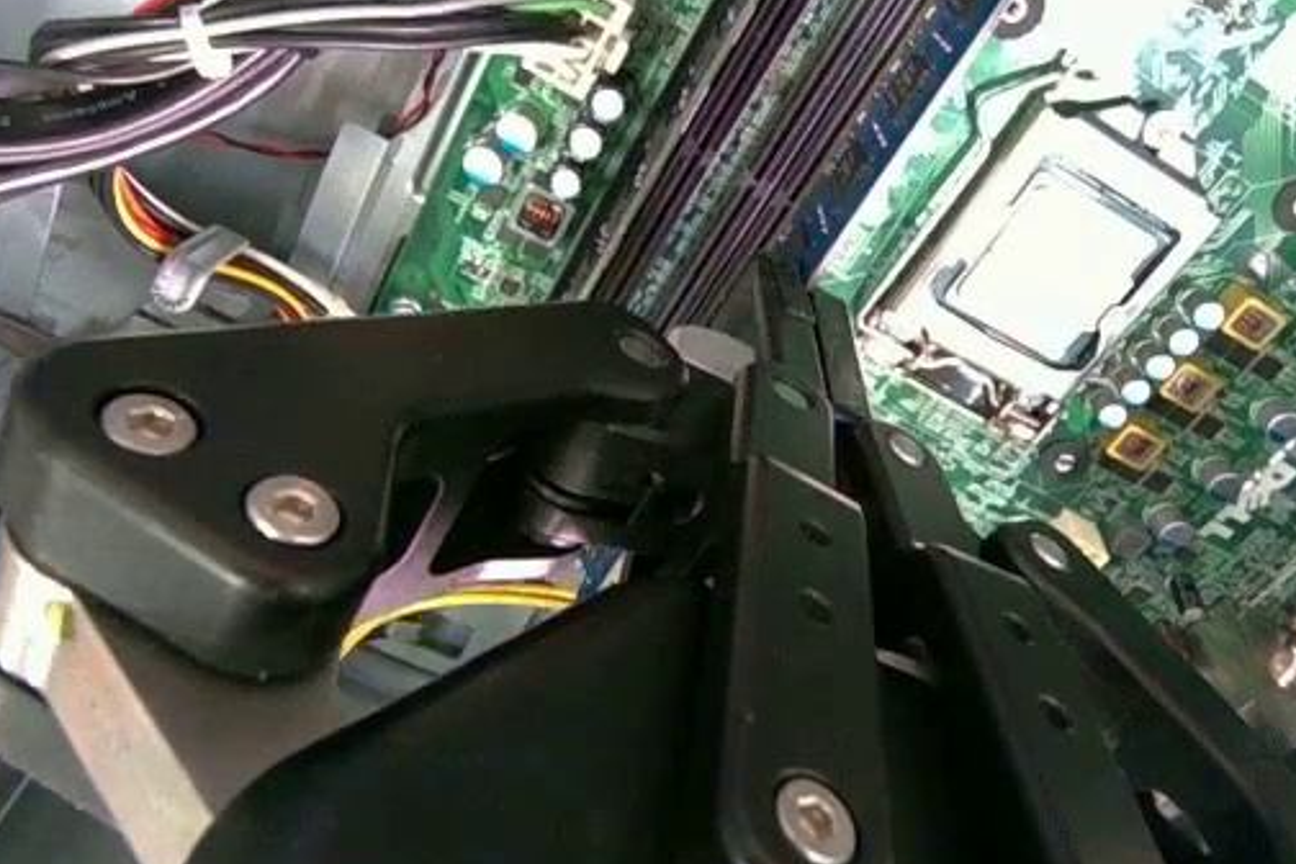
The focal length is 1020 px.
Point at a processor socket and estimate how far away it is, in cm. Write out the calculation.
Position in the image: (1065, 232)
Endpoints: (975, 367), (1126, 140)
Span in pixels = √((1126 − 975)² + (367 − 140)²) = 273 px
Real span ≈ 5.5 cm
Depth = focal length × real span ÷ span in pixels = 1020 × 5.5 ÷ 273 = 20.5 cm
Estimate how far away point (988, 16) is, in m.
0.181
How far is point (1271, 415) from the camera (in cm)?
22.9
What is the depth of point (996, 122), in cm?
19.8
